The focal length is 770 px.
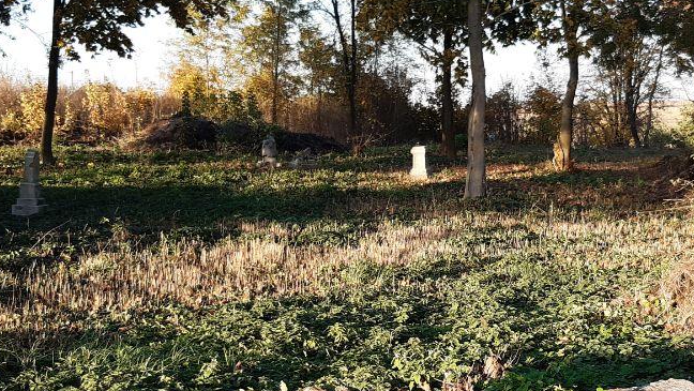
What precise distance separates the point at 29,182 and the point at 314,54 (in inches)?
850

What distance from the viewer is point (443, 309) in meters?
8.11

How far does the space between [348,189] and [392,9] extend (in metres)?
4.26

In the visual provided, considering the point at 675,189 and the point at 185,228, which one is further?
the point at 675,189

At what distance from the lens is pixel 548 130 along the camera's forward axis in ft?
114

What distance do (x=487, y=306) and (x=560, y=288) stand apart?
136cm

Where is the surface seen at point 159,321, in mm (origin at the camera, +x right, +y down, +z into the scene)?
(-1886, 1295, 8022)

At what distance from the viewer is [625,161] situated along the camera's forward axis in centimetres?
2536

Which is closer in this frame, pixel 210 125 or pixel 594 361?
pixel 594 361

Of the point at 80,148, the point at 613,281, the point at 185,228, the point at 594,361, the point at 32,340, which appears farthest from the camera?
the point at 80,148

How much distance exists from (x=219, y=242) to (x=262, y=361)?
569 centimetres

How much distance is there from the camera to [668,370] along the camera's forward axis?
6.06 meters

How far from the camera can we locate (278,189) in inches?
704

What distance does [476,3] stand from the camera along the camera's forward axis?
17210 millimetres

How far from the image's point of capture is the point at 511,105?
35752 millimetres

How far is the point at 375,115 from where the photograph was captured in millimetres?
33271

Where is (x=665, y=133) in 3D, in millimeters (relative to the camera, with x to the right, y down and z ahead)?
(18258, -3587, 42776)

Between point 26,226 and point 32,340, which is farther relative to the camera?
point 26,226

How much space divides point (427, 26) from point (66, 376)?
20499 millimetres

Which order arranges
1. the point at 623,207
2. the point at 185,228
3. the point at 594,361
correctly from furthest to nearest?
the point at 623,207, the point at 185,228, the point at 594,361

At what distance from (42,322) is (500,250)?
637cm

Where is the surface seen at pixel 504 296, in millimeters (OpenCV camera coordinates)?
(1770, 1124, 8421)

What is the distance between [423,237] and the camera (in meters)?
12.6
